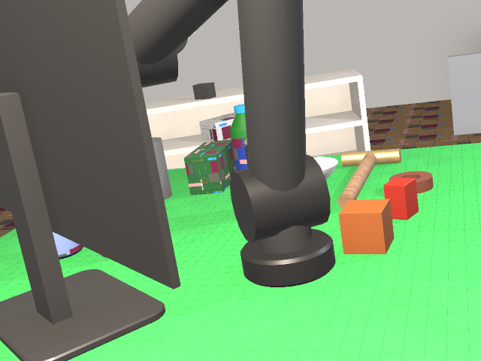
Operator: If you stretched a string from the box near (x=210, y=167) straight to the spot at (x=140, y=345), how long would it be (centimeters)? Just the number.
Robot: 57.6
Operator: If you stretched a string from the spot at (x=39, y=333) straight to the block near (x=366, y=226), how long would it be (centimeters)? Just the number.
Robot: 41.7
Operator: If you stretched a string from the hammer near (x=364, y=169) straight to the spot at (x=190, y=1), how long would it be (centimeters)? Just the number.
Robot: 55.0
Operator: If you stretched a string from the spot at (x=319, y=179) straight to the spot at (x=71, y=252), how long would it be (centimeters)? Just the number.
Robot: 44.4
